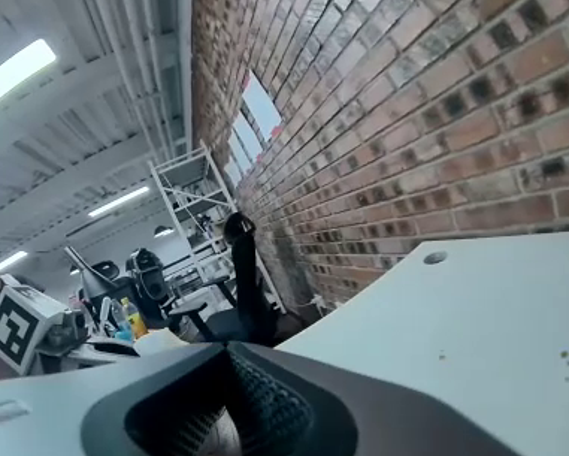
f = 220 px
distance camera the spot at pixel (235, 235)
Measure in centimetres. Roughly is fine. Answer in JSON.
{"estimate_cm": 129}
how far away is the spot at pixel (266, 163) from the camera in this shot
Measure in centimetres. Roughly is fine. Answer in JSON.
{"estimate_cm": 127}
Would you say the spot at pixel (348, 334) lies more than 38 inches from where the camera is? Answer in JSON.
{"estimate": false}
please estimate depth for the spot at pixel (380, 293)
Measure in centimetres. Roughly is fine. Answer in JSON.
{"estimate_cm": 48}
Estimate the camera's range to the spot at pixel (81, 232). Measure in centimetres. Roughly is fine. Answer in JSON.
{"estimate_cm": 315}
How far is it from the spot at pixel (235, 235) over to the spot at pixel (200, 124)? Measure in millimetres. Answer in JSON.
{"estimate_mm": 1494}
